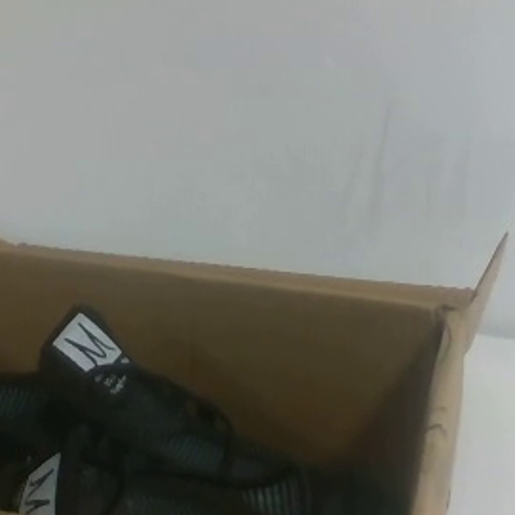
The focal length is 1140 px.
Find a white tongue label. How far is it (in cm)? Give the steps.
Pixel: (86, 343)
Endpoints: (66, 327), (109, 365)
Span in the image = √((109 - 66)² + (365 - 327)²) = 57 px
Real span ≈ 2.6 cm
Depth = focal length × real span / span in the image = 1140 × 2.6 / 57 = 52.0 cm
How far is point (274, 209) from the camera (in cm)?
82.8
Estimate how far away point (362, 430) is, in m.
0.586
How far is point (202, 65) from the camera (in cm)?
79.5
